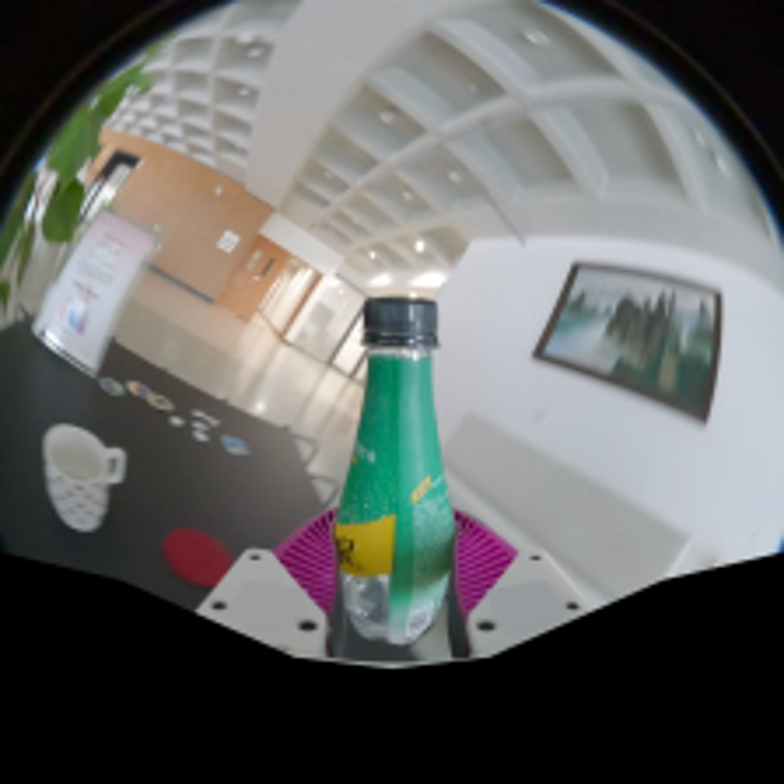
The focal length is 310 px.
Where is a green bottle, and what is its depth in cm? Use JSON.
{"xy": [397, 519], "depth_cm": 10.5}
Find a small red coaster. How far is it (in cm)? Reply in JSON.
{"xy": [190, 554], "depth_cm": 26.0}
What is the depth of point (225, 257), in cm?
529.0
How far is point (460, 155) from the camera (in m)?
2.312
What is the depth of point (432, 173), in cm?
316.7
